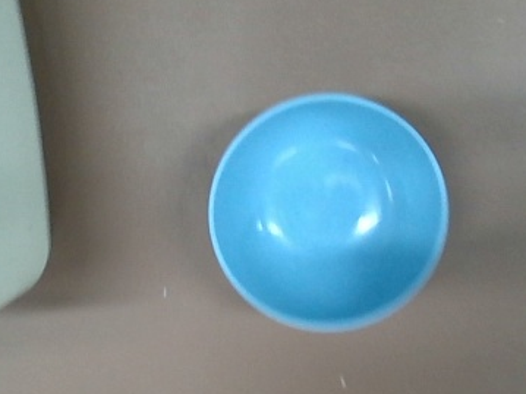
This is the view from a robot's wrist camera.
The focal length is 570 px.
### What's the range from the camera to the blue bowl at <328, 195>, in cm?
34.8 centimetres

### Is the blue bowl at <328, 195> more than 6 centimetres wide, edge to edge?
yep

